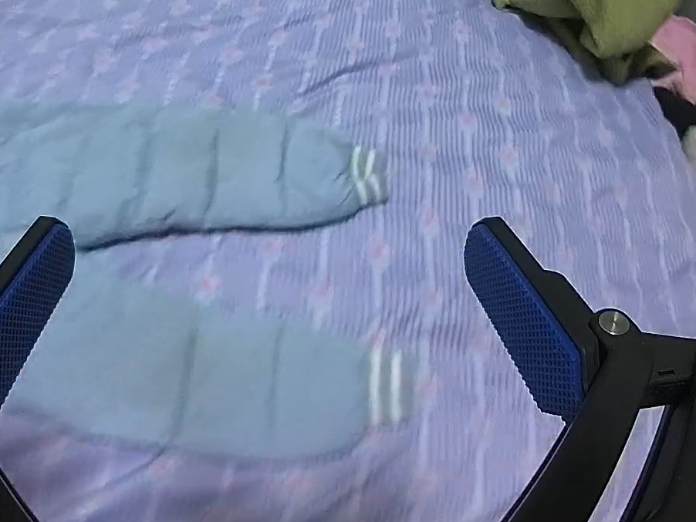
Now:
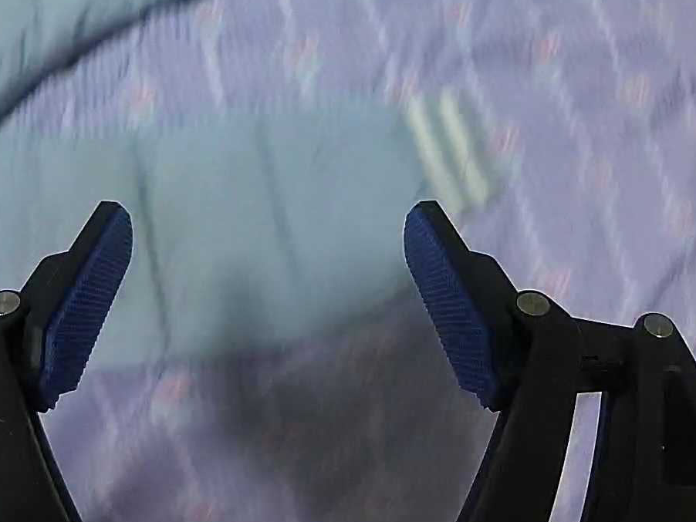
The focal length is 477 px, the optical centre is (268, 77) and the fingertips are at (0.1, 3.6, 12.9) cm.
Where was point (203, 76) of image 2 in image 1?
[255, 285]
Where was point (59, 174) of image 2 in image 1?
[136, 310]
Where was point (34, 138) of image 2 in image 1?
[122, 277]
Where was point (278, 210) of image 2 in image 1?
[273, 384]
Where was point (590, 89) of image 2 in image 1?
[500, 373]
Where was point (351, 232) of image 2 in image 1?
[312, 411]
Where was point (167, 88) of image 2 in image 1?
[228, 284]
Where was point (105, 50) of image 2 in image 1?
[192, 239]
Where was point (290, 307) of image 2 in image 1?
[261, 442]
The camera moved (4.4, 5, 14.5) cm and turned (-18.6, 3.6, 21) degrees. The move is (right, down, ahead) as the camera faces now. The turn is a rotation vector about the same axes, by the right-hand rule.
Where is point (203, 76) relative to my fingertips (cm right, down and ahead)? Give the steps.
In image 1: (255, 285)
Lens distortion: too large to triangulate
Estimated depth ~ 28.5 cm
Right of the camera = (x - centre x) * depth / focal length = (203 - 268) * 28.5 / 477 = -3.9 cm
Down from the camera = (y - centre y) * depth / focal length = (76 - 77) * 28.5 / 477 = -0.1 cm
From the fingertips = (right, down, depth) - fingertips = (-3.9, -0.1, 28.5) - (0.1, 3.6, 12.9) = (-4.0, -3.7, 15.6) cm
Between the fingers? no
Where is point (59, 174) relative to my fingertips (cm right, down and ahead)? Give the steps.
In image 1: (136, 310)
Lens distortion: too large to triangulate
Estimated depth ~ 25.5 cm
Right of the camera ~ -12.2 cm
Down from the camera ~ 5.7 cm
From the fingertips = (right, down, depth) - fingertips = (-12.2, 5.7, 25.5) - (0.1, 3.6, 12.9) = (-12.3, 2.1, 12.6) cm
Between the fingers? no
